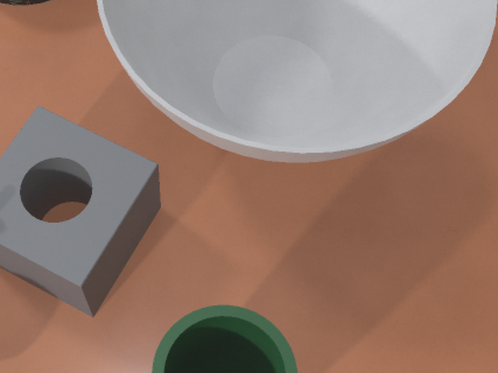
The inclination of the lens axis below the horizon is 63°.
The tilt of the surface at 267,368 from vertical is 4°.
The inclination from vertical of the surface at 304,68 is 90°.
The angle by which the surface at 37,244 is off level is 0°.
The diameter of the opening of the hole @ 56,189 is 3.2 cm.
